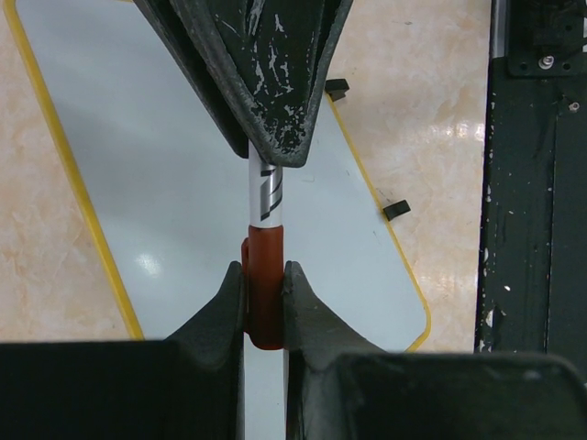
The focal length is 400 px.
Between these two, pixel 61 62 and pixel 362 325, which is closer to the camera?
pixel 61 62

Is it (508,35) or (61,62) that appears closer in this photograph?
(61,62)

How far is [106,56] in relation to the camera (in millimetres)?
247

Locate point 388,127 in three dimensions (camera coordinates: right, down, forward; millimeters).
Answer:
(103, -101, 439)

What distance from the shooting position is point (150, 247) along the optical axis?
0.755 ft

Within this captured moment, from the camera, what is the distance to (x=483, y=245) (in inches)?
16.78

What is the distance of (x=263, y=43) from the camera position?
0.096 m

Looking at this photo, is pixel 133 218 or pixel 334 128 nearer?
pixel 133 218

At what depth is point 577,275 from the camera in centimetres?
41.1

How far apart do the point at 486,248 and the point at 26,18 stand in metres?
0.438

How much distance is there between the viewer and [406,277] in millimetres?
404

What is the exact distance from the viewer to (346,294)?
0.331 m

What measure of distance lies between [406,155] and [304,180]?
14.8 centimetres

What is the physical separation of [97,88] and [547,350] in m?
0.464

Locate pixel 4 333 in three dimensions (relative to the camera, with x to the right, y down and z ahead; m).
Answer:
(-0.354, 0.139, 0.459)

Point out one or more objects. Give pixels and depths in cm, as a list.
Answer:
- red marker cap [265, 247]: 12.0 cm

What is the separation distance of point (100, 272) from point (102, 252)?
0.903 feet

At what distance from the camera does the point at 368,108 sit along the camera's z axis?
0.442 metres
